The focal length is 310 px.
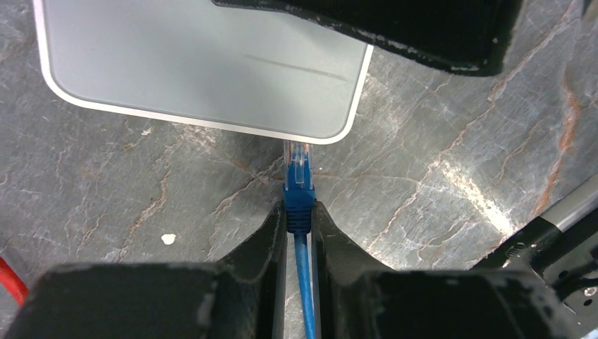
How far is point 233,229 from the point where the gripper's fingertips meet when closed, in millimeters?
36

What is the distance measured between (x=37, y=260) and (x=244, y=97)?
0.134 m

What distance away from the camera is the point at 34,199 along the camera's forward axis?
134 millimetres

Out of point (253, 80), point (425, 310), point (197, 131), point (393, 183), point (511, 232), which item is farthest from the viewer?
point (511, 232)

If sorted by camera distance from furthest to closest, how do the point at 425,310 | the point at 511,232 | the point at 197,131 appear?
the point at 511,232, the point at 197,131, the point at 425,310

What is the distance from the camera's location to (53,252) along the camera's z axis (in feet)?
0.479

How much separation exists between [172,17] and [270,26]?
0.099 feet

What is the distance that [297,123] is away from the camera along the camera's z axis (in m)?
0.116

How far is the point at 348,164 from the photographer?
14.7 centimetres

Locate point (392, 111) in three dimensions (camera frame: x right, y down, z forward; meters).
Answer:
(0.040, -0.027, 0.139)

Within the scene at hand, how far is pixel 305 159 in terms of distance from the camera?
0.131 meters

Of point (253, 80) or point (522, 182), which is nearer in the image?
point (253, 80)

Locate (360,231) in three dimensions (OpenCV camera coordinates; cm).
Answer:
(3.0, 3.3, 16.5)

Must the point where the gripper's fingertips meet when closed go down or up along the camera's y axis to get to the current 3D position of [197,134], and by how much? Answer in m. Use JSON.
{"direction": "up", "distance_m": 0.034}

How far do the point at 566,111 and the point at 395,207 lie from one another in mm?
96

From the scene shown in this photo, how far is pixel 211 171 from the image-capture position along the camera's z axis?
13.9cm

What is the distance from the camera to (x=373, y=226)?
0.539 feet

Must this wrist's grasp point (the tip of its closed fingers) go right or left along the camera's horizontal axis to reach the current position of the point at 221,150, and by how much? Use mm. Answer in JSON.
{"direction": "left", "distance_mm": 35}

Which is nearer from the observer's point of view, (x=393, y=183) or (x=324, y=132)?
(x=324, y=132)

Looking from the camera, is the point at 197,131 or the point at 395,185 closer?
the point at 197,131

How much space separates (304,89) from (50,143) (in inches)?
4.23

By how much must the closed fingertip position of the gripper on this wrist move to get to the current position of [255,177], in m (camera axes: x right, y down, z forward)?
(-0.021, -0.015, -0.006)

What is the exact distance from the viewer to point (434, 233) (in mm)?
172

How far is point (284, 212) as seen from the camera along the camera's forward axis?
127 millimetres

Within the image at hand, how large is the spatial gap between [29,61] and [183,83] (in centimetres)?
6.3

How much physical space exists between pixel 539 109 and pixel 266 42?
0.137 metres

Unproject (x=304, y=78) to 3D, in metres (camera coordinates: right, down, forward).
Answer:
(0.000, -0.032, 0.107)
